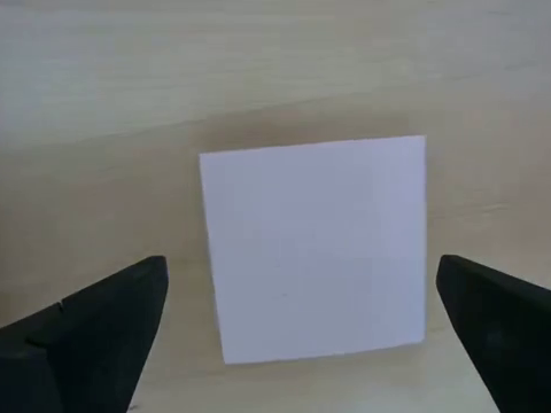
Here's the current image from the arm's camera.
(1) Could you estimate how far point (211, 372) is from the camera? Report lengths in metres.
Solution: That's 0.156 m.
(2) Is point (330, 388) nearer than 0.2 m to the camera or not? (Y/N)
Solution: Y.
